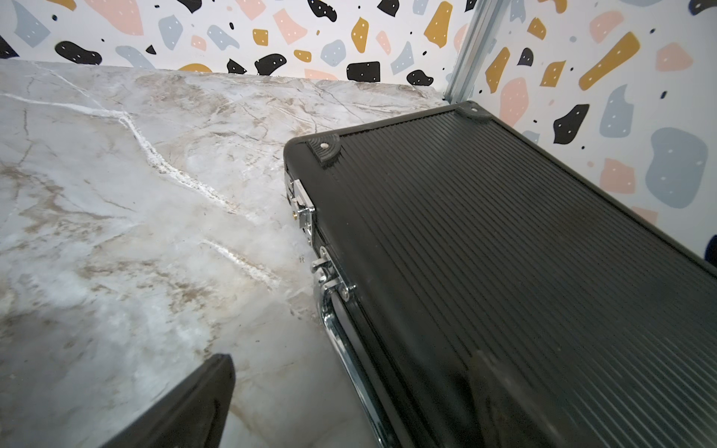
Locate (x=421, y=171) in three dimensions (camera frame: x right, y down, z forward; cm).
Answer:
(4.7, -3.3, 17.4)

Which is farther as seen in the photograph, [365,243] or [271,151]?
[271,151]

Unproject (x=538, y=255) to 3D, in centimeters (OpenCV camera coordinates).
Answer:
(10.3, 1.7, 14.0)

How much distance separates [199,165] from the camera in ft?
0.784

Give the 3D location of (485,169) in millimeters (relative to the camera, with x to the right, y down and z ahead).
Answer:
(96, -36, 184)

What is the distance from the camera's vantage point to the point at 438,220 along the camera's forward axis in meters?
0.147

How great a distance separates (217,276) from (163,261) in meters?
0.040

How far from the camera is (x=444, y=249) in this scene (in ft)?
0.442

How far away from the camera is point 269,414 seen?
0.434 feet

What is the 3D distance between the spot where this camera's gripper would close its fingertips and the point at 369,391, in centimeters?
5.3

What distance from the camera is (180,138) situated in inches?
10.19

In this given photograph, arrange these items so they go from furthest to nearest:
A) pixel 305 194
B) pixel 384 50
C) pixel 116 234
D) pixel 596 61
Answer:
pixel 384 50
pixel 596 61
pixel 116 234
pixel 305 194

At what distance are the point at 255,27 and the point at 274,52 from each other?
0.035 m

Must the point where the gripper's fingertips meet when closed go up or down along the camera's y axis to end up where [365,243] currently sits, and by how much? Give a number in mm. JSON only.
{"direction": "up", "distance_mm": 40}

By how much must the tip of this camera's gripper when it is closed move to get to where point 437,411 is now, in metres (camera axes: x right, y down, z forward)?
(0.031, 0.017, 0.001)

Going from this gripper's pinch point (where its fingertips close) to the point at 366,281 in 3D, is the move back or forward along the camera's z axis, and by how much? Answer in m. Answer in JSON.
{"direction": "forward", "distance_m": 0.027}

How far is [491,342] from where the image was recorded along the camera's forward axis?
0.107 metres

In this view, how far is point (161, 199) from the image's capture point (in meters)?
0.209

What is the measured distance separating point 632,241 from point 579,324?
0.085 meters

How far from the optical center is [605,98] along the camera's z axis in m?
0.248

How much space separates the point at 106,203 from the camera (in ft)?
0.654

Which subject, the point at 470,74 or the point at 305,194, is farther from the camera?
the point at 470,74

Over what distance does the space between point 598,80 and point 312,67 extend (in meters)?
0.354

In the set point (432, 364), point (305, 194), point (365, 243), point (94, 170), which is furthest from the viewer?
point (94, 170)

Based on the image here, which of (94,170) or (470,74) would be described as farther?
(470,74)

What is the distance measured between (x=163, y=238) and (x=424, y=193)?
19.1 centimetres

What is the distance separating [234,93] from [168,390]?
1.023 ft
